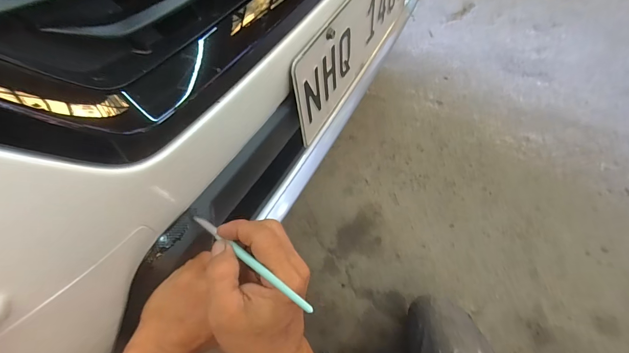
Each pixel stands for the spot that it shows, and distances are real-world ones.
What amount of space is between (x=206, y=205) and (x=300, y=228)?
0.56 m

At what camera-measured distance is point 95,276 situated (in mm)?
233

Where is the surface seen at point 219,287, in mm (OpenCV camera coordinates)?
(-67, 79, 221)

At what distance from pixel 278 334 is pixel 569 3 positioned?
1715 mm

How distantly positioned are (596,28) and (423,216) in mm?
1051

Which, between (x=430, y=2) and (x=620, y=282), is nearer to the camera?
(x=620, y=282)

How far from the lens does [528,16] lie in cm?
127.3

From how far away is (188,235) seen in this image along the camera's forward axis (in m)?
0.29

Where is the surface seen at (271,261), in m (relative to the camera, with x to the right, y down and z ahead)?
(-0.032, 0.063, 0.230)

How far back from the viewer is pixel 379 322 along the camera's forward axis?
720mm

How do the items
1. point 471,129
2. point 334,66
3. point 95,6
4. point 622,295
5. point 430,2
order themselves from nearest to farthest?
point 95,6 → point 334,66 → point 622,295 → point 471,129 → point 430,2

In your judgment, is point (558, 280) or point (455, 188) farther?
point (455, 188)

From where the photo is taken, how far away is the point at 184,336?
0.867ft

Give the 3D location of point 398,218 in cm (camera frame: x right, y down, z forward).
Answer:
(23.0, 11.6, 85.2)

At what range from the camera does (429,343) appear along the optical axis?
55.5 centimetres

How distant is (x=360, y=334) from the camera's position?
71.6 centimetres

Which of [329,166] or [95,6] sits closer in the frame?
[95,6]

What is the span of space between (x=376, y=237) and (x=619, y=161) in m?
0.73

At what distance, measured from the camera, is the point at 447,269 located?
2.539 feet

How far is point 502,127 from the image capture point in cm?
98.2

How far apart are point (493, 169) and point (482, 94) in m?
0.33

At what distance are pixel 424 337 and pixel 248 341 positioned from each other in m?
0.46

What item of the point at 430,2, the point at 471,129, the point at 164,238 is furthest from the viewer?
the point at 430,2
